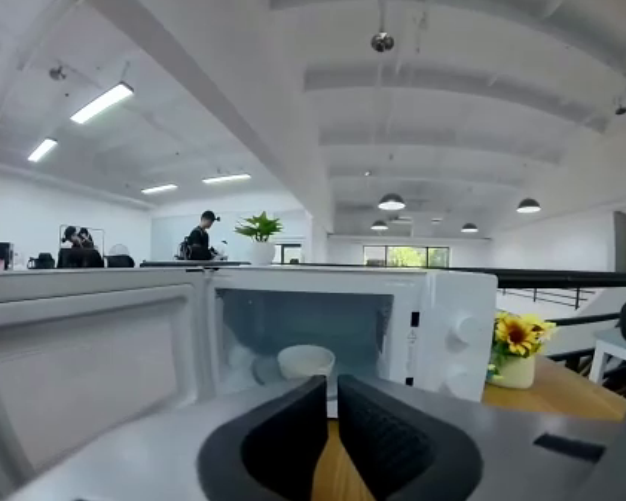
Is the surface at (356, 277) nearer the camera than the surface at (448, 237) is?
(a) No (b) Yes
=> b
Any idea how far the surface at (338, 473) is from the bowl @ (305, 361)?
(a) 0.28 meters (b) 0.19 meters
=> b
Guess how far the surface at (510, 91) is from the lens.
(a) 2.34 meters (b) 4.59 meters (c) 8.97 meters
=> a
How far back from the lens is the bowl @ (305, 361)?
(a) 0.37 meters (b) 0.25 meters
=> a
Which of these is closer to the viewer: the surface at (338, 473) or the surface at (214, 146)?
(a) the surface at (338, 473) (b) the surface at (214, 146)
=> a
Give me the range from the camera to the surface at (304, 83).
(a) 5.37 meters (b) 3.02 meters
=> b
